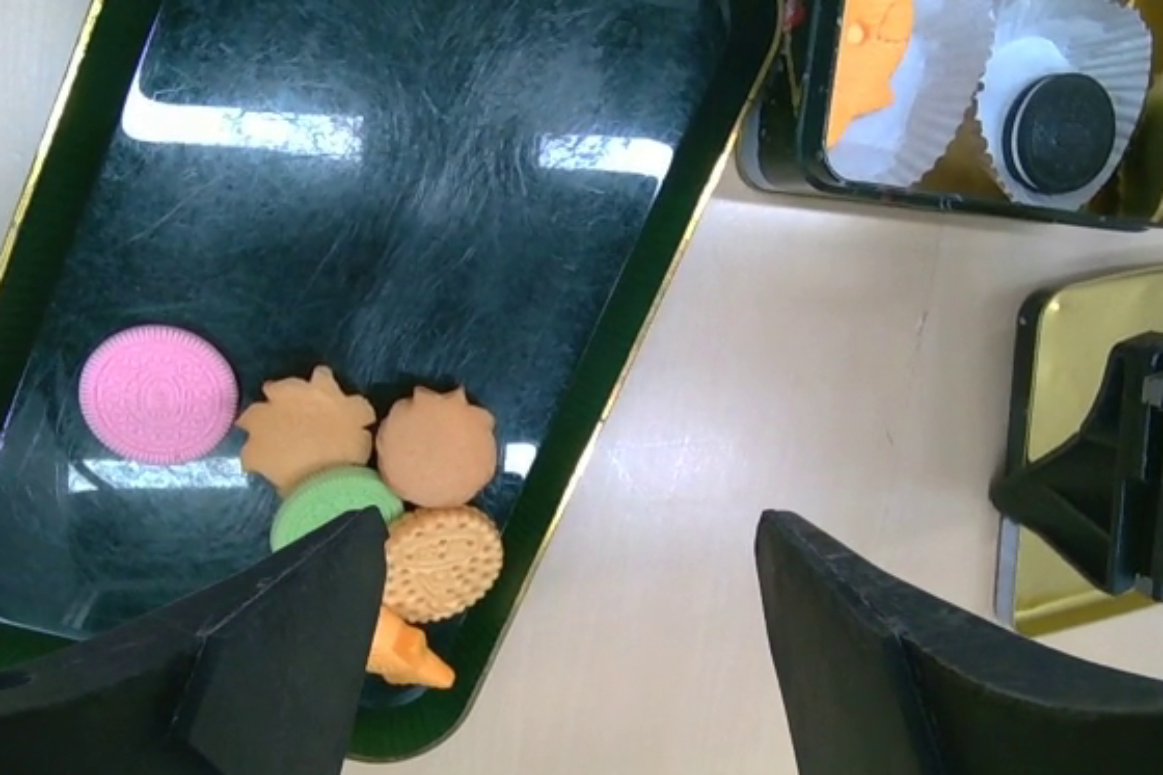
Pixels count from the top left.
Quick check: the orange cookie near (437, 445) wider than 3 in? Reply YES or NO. NO
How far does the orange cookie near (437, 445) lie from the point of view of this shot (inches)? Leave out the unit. 10.7
